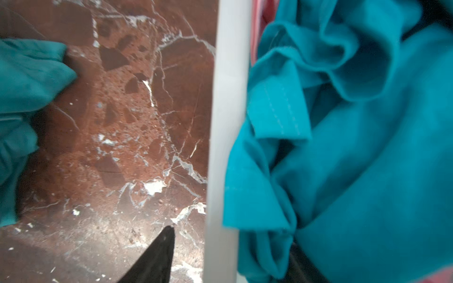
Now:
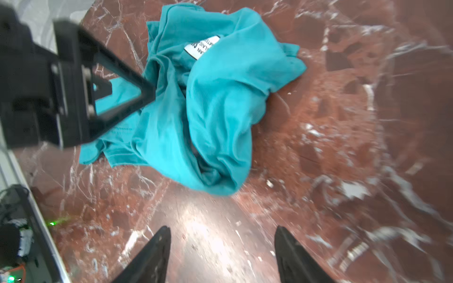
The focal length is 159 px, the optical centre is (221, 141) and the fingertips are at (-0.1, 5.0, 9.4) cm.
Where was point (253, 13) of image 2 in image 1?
out of view
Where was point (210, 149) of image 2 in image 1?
out of view
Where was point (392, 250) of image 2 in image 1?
[189, 224]
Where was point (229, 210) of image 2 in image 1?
[37, 261]
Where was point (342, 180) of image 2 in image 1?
[144, 181]
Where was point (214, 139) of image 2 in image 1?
out of view
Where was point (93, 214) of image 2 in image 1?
out of view
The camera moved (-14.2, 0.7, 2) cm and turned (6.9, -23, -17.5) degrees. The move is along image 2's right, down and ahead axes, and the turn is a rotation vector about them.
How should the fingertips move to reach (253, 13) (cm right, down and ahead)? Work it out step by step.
Match in image 1: out of view, so can't triangulate
Depth by eye ≈ 16.5 cm
Right of the camera ≈ 3.3 cm
Down from the camera ≈ -12.5 cm
From the fingertips = (right, down, depth) − fingertips = (3.3, -12.5, 16.5) − (-0.1, 5.0, 9.4) = (3.4, -17.5, 7.1) cm
Between the fingers? no
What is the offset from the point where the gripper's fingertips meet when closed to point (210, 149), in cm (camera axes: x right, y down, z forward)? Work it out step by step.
Match in image 1: out of view, so can't triangulate
Depth by eye ≈ 14.5 cm
Right of the camera = (x − centre x) × depth / focal length = (210 − 221) × 14.5 / 159 = -1.0 cm
Down from the camera = (y − centre y) × depth / focal length = (149 − 141) × 14.5 / 159 = 0.7 cm
From the fingertips = (right, down, depth) − fingertips = (-1.0, 0.7, 14.5) − (-0.1, 5.0, 9.4) = (-0.9, -4.3, 5.1) cm
Between the fingers? no
